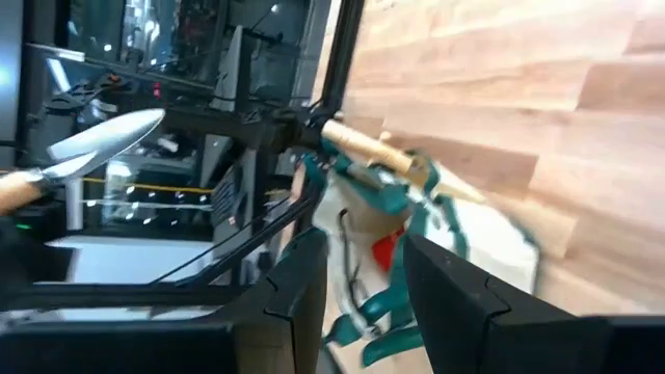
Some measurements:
Side offset from my fingertips to the trowel? Use inches.
left: 12.8 inches
Lateral shift needed to align the end effector with the wooden handle near column 19, row 192? Use inches.
left: 12.4 inches
Tell me how much farther the gripper must advance to line up with the wooden handle near column 19, row 192. Use inches.
roughly 7.7 inches
